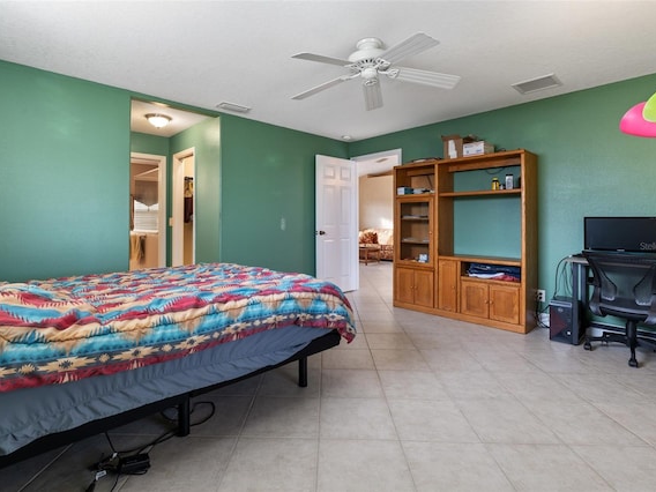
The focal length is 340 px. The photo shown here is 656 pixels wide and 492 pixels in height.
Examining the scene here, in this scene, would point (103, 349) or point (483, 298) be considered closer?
point (103, 349)

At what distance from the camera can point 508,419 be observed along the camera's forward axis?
199 centimetres

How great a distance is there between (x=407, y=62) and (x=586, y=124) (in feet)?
6.79

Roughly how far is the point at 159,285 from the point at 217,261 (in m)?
2.13

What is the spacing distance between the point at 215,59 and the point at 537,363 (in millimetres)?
3622

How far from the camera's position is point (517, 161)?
3881 millimetres

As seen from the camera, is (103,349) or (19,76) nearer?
(103,349)

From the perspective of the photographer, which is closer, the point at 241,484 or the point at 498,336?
the point at 241,484

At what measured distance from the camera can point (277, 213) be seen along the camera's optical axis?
4.80 meters

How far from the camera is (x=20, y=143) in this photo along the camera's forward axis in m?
2.87

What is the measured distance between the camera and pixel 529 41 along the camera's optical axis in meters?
2.63

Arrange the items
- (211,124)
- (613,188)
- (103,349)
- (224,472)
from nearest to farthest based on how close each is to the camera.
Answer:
(103,349), (224,472), (613,188), (211,124)

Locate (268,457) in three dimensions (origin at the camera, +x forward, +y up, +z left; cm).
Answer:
(162, -101, 29)

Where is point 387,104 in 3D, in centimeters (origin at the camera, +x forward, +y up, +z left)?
(396, 162, -67)

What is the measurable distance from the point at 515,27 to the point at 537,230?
2.24 m

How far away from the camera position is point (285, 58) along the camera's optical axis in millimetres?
2833

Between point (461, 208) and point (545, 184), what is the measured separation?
0.96 m

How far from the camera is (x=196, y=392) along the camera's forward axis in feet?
5.43

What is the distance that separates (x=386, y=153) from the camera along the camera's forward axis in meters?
5.33

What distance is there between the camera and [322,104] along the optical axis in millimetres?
3964

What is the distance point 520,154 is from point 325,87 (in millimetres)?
2241

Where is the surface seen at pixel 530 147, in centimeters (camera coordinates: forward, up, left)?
(398, 111, -227)

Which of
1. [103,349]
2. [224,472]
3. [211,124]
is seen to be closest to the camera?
[103,349]
